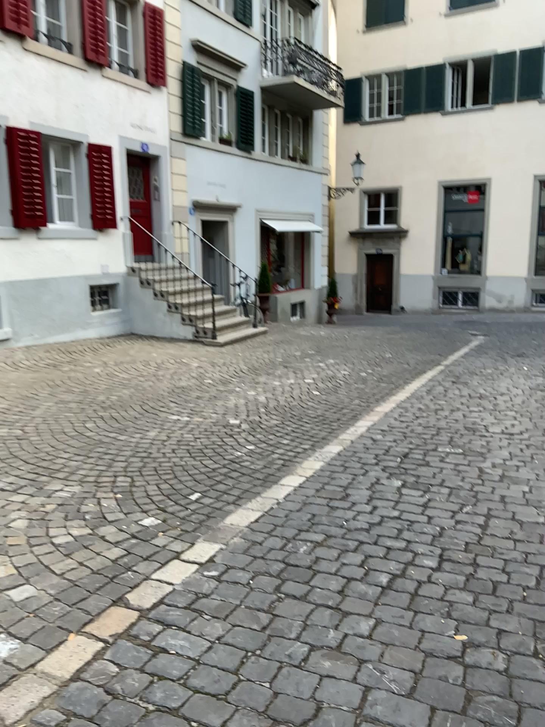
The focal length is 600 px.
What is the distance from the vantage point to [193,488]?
3588 mm

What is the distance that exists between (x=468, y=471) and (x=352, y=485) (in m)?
0.81

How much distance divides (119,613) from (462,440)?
3.10 metres

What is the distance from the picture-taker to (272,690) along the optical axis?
1.87 meters

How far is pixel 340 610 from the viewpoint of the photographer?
2.30 m

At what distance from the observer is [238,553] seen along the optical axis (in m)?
2.78

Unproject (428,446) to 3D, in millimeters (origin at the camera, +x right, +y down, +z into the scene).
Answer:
(1151, 627, 4488)

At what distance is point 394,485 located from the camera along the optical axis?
3658 mm

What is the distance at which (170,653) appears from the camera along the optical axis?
206 cm

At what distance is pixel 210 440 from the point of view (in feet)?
15.0

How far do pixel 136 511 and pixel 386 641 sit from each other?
1589mm

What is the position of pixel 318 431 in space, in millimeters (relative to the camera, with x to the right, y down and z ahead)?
(360, 572, 4918)

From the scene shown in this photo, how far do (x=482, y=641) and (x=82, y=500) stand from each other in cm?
218

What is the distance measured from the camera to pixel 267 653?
2.05 metres

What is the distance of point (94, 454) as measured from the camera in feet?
13.6

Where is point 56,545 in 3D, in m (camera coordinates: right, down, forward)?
(-1.00, 0.85, 2.79)

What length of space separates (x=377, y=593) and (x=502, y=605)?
477 mm
